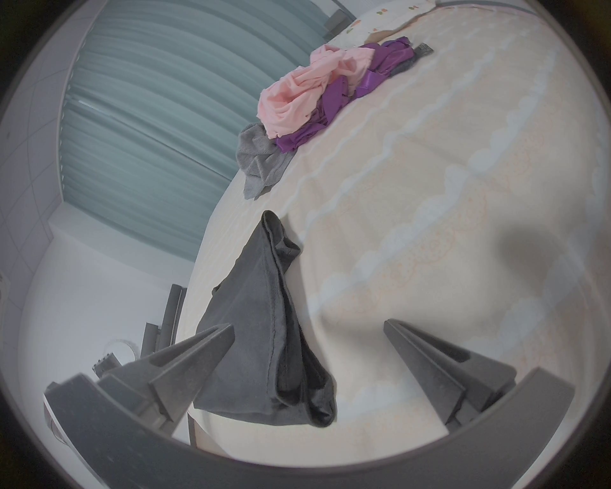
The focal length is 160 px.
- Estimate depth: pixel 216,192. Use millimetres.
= 1616
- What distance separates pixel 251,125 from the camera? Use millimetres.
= 304
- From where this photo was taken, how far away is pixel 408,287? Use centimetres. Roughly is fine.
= 8
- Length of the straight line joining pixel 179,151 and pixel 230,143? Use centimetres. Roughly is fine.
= 52
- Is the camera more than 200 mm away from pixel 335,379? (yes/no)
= No.
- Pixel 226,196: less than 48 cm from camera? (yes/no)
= No.
